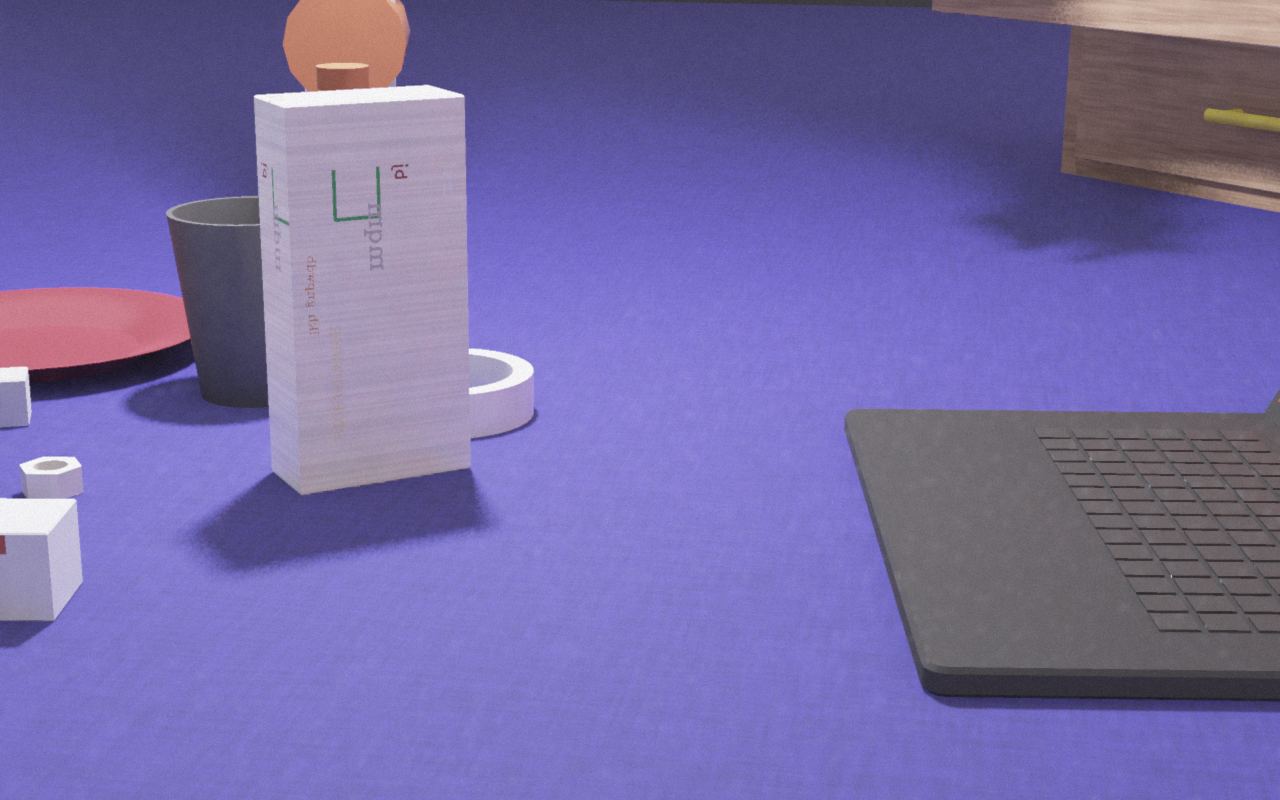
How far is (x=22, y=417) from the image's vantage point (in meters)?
1.015

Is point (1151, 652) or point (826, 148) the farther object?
point (826, 148)

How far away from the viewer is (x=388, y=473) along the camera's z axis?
0.934 meters

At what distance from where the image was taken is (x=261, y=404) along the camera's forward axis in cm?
105.5

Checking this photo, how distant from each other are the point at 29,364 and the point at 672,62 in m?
1.719

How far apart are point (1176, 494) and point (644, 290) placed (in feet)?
1.734

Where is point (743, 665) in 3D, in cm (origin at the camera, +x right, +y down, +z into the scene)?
(3.9, 10.1, 73.0)

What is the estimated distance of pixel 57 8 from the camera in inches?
138.22

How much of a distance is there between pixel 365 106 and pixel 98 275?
557 mm

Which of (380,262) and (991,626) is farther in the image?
(380,262)

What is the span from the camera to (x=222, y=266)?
1.023 metres

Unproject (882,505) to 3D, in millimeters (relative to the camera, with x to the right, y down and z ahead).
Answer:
(110, 48, 871)

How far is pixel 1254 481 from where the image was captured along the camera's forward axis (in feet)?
2.971

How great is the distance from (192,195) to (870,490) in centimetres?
95.8

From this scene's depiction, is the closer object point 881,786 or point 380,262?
point 881,786

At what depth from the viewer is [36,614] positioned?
2.506 feet

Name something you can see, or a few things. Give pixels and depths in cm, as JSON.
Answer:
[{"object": "box", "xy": [364, 284], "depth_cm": 90.3}]

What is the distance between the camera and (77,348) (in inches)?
45.63
